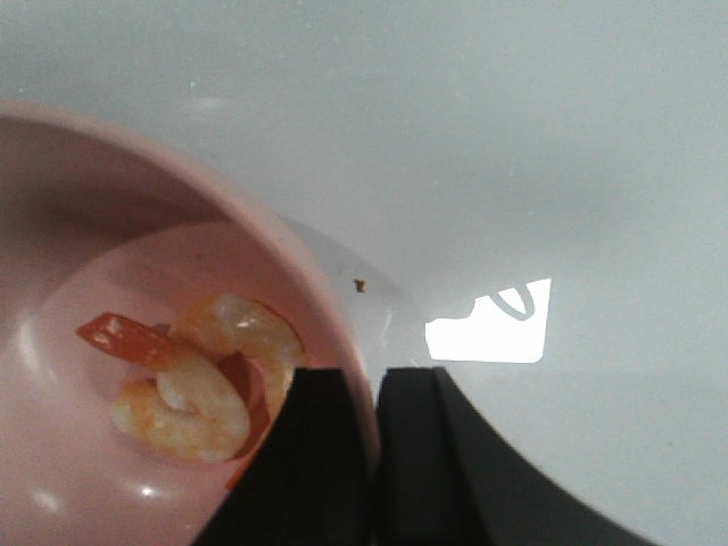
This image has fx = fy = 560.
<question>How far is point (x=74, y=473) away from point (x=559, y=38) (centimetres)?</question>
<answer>17.5</answer>
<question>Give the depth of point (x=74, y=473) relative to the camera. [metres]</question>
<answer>0.157</answer>
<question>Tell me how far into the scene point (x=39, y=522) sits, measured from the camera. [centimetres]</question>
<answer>15.0</answer>
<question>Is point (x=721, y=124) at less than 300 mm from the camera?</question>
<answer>Yep.</answer>
